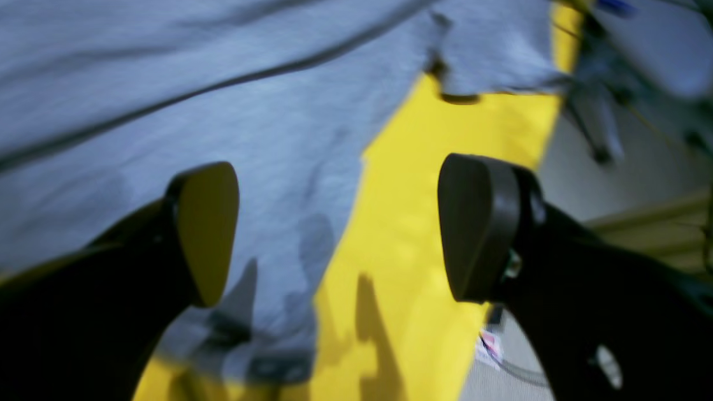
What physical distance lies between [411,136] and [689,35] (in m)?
1.117

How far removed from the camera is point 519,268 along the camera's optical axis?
7.9 centimetres

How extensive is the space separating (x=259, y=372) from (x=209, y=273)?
17.7 cm

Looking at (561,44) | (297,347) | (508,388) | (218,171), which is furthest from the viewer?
(508,388)

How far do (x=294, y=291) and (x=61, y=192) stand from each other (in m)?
0.179

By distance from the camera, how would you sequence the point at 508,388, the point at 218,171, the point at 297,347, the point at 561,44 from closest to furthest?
the point at 218,171, the point at 297,347, the point at 561,44, the point at 508,388

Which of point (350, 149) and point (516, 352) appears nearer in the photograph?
point (350, 149)

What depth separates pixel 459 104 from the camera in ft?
1.178

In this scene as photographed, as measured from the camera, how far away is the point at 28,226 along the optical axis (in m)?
0.226

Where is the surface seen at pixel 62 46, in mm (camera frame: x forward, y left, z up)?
(269, 237, 124)

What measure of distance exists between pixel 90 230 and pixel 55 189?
40 millimetres

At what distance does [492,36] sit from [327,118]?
0.227m

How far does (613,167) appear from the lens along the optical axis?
1479 mm

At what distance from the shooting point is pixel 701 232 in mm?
256

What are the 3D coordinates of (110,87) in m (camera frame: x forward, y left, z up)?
(0.267, 0.195, 0.090)

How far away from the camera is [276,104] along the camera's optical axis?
0.299m

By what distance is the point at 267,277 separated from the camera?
0.252 metres

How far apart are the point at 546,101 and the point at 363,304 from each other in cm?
30.5

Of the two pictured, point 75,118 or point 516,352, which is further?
point 516,352

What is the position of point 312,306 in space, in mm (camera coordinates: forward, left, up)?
(254, 33, -78)

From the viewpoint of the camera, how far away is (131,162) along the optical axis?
0.253 m

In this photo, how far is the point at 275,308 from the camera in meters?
0.247

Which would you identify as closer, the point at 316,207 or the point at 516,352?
the point at 316,207
